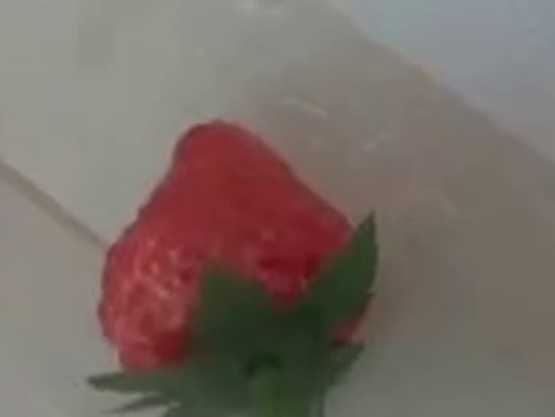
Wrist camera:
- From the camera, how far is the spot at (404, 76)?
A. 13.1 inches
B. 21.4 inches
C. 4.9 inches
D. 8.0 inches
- C
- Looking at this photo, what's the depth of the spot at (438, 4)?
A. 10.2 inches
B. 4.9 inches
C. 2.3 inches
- B
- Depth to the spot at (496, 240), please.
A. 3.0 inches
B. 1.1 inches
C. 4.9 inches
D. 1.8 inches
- C
